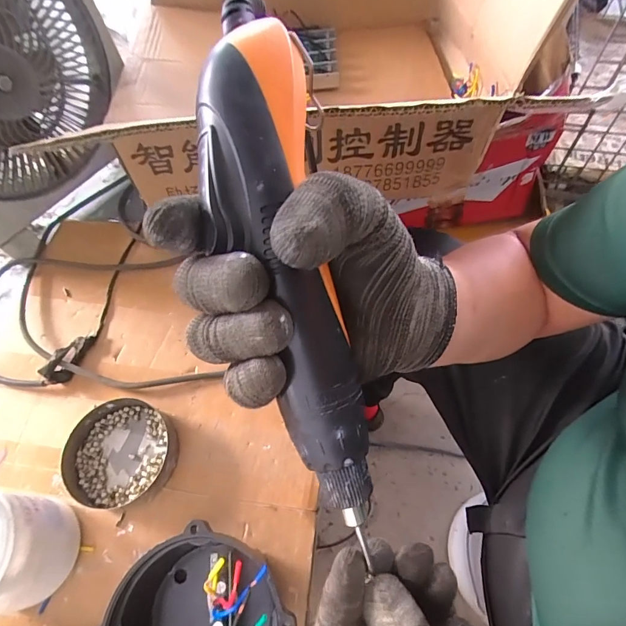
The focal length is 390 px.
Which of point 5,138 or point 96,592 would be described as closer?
point 96,592

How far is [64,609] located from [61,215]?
1.663 ft

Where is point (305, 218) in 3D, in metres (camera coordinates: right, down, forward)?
(-0.003, -0.033, 0.141)

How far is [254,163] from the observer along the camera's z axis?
0.16 meters

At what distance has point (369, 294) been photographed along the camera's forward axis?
0.611 ft

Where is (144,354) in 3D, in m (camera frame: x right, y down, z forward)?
(-0.198, 0.051, 0.451)

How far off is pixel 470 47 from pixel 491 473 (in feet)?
1.95

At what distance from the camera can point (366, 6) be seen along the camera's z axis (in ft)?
2.54

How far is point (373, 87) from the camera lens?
61.5cm

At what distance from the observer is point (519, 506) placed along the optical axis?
14.66 inches

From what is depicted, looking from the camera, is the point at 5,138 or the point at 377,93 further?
the point at 377,93

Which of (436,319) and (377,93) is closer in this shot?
(436,319)

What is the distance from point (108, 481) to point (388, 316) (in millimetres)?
350

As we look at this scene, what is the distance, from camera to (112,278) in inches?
19.64

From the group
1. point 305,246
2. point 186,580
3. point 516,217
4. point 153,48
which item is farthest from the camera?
point 516,217

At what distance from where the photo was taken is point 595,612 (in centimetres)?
24.0

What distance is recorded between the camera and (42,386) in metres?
0.43

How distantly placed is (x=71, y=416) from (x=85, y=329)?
11.2 centimetres

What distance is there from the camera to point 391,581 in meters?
0.18

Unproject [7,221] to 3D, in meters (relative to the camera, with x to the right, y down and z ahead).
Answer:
(-0.402, -0.118, 0.511)

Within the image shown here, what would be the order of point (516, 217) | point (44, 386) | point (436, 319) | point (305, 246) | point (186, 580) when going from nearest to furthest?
point (305, 246), point (436, 319), point (186, 580), point (44, 386), point (516, 217)

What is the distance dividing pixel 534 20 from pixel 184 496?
86.8 cm

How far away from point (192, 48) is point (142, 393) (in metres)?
0.50
